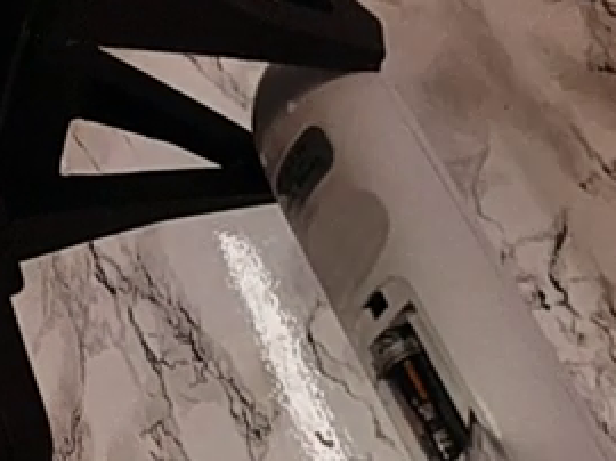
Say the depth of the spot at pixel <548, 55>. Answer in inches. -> Roughly 10.6 in.
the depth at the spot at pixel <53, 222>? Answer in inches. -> Roughly 6.9 in.
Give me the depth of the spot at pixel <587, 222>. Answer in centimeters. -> About 24.9 cm from the camera.
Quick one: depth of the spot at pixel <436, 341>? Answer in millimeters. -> That's 149 mm.
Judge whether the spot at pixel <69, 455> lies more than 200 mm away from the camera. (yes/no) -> Yes
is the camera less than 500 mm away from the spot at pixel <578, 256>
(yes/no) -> Yes
